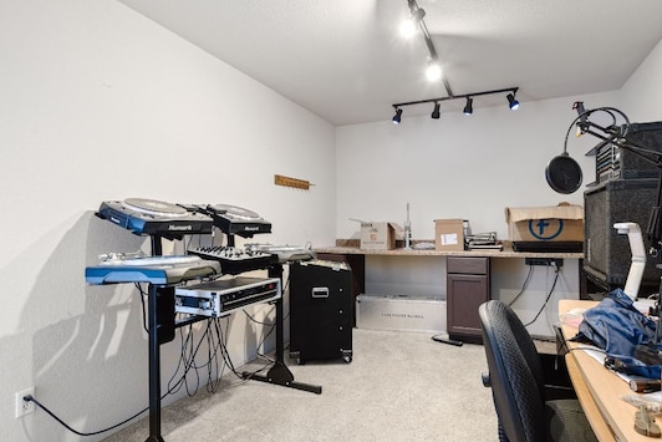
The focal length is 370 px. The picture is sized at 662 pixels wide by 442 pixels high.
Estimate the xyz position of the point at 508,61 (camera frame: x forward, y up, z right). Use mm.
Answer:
(2919, 1271, 1424)

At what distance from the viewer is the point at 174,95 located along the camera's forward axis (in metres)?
2.63

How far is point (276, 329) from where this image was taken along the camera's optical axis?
9.06 feet

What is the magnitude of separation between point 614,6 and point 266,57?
2328 mm

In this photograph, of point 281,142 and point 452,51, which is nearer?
point 452,51

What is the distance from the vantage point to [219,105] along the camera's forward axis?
299 centimetres

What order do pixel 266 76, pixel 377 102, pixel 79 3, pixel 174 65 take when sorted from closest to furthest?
pixel 79 3 < pixel 174 65 < pixel 266 76 < pixel 377 102

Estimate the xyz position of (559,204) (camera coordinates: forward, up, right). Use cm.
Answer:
(361, 16, 232)

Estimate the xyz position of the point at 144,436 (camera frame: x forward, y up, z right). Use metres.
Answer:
(2.12, -1.23, -1.05)

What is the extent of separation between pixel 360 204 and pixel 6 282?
3500 millimetres

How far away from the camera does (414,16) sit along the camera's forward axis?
2.20 meters

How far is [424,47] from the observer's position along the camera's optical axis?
274 centimetres

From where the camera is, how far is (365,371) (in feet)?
9.39

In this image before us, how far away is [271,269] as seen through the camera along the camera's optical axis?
109 inches

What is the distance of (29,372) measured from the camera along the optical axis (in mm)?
1812

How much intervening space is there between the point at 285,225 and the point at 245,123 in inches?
41.1

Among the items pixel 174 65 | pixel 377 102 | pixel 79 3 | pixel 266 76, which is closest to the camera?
pixel 79 3

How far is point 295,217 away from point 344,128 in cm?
155

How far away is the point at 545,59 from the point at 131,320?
3.50 metres

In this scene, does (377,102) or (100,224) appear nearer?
(100,224)

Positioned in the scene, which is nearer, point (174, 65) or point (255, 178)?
point (174, 65)

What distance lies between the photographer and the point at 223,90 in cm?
303

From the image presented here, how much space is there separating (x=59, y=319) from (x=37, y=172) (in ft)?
2.39
